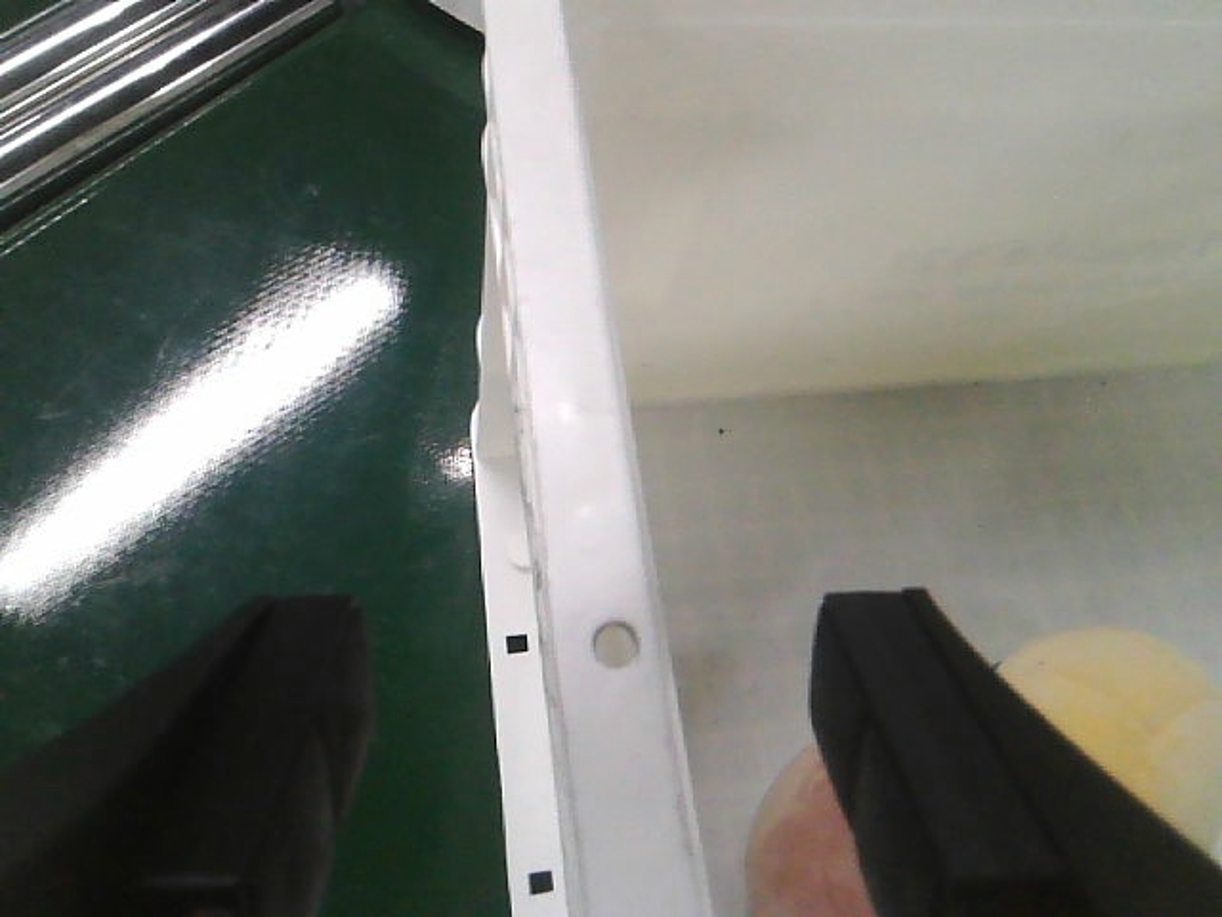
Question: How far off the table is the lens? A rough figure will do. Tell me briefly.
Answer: It's 35 centimetres up.

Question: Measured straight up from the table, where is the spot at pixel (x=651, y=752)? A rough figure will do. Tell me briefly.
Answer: It's 22 centimetres up.

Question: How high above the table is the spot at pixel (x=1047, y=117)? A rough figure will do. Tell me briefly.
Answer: It's 17 centimetres up.

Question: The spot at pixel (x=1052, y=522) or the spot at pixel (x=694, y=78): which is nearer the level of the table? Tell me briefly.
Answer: The spot at pixel (x=1052, y=522) is lower.

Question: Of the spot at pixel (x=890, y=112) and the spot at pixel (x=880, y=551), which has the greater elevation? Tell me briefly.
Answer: The spot at pixel (x=890, y=112) is higher.

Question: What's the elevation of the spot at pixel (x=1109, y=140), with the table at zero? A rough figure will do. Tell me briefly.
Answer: Its height is 16 centimetres.

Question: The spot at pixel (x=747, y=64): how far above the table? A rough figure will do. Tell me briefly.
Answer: Its height is 19 centimetres.

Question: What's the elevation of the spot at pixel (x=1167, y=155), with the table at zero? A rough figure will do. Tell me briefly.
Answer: Its height is 16 centimetres.

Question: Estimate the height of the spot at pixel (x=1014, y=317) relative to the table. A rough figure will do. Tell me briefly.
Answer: Its height is 6 centimetres.

